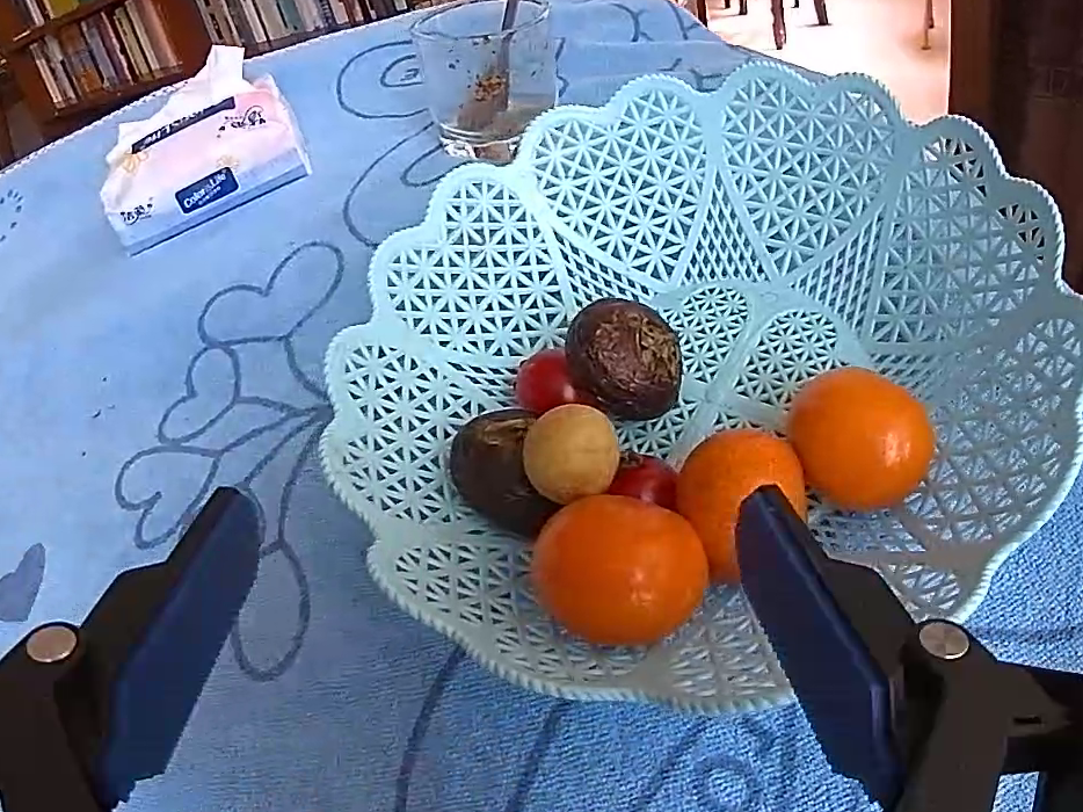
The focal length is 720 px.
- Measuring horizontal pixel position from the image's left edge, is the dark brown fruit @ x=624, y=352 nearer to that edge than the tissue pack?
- No.
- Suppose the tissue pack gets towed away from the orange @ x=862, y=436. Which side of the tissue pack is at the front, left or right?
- Left.
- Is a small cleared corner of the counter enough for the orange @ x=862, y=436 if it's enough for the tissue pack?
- Yes.
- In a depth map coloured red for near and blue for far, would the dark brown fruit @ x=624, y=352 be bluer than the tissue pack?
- No.
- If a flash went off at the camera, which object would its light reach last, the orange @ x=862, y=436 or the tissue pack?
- The tissue pack.
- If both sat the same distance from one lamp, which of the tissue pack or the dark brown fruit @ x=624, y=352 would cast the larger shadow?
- The tissue pack.
